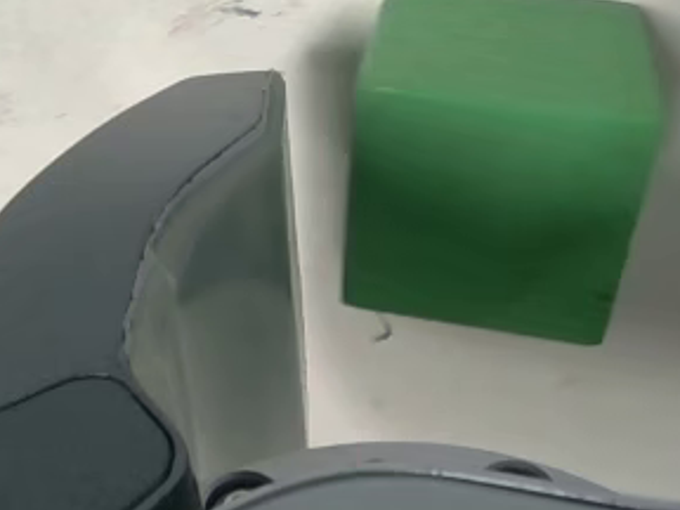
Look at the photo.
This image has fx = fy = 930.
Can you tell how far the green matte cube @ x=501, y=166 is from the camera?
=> 0.124 meters.
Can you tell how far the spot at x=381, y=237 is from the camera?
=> 0.135 meters.
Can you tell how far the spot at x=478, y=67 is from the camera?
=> 0.126 meters.
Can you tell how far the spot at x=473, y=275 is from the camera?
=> 0.135 meters.
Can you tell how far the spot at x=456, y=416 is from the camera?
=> 0.214 meters.
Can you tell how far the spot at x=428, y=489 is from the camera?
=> 0.063 meters.
